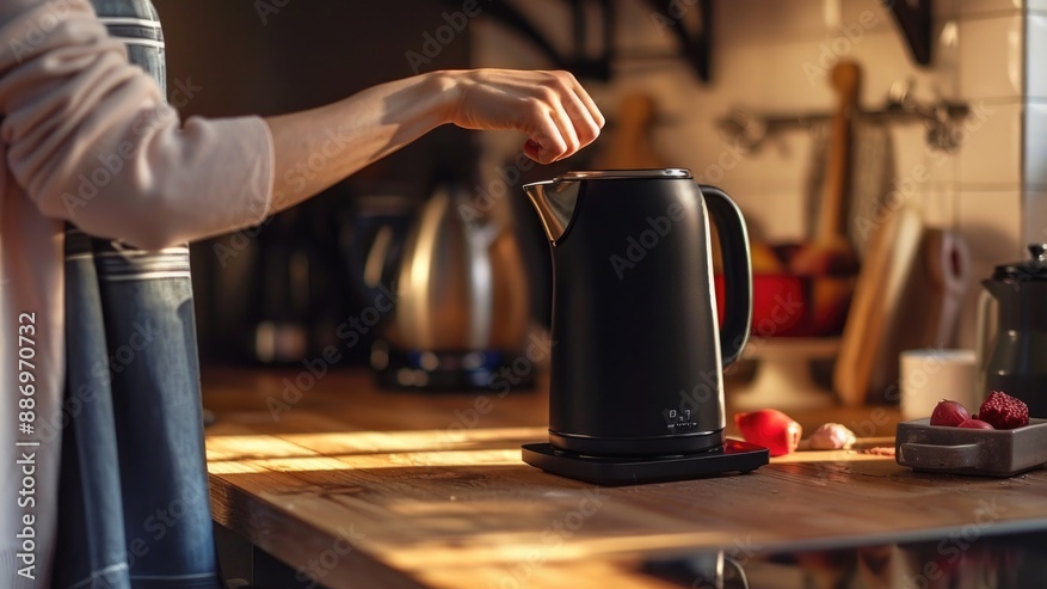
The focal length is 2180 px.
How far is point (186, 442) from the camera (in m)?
1.68
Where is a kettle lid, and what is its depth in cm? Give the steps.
Pixel: (624, 175)
Endpoints: (555, 178), (691, 173)
Size in the image = √((691 − 555)² + (178 − 173)²) = 136 px
True size ≈ 11.1 cm
Distance from the camera = focal length × true size / size in the image = 2180 × 11.1 / 136 = 177.9 cm
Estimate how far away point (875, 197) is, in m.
2.64
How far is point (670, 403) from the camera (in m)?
1.77
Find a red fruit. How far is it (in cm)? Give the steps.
Pixel: (769, 430)
Endpoints: (734, 417), (799, 441)
Size in the image = √((799 − 734)² + (441 − 417)²) = 69 px
True size ≈ 6.2 cm
Distance from the camera = focal length × true size / size in the image = 2180 × 6.2 / 69 = 195.9 cm
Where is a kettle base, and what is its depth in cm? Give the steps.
Pixel: (646, 464)
Endpoints: (524, 461), (768, 461)
Size in the image = 768 − 524 = 244 px
True size ≈ 20.1 cm
Distance from the camera = focal length × true size / size in the image = 2180 × 20.1 / 244 = 179.6 cm
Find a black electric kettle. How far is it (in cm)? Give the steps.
Pixel: (641, 312)
Endpoints: (639, 171), (644, 455)
Size in the image = √((644 − 639)² + (455 − 171)²) = 284 px
True size ≈ 23.2 cm
Distance from the camera = focal length × true size / size in the image = 2180 × 23.2 / 284 = 178.1 cm
